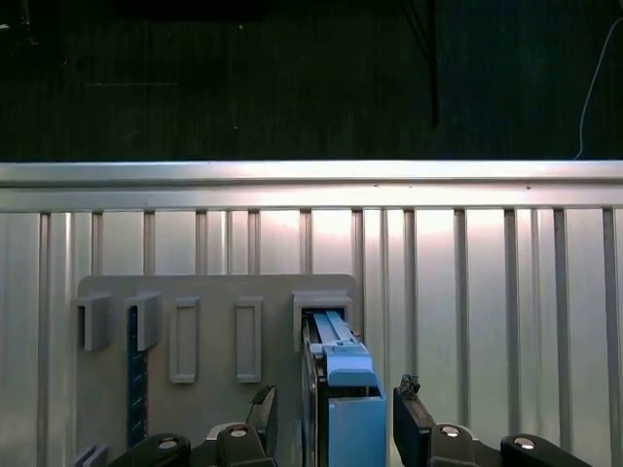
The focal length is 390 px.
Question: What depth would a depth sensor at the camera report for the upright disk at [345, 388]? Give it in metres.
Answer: 0.136

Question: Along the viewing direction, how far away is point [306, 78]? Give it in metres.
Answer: 1.106

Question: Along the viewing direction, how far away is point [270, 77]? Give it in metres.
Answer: 1.102

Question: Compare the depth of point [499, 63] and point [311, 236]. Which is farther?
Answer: point [499, 63]

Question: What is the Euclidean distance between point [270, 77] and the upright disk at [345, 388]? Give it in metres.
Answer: 1.103

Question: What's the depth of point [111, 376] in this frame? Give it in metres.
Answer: 0.278

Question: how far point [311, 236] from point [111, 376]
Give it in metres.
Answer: 0.178

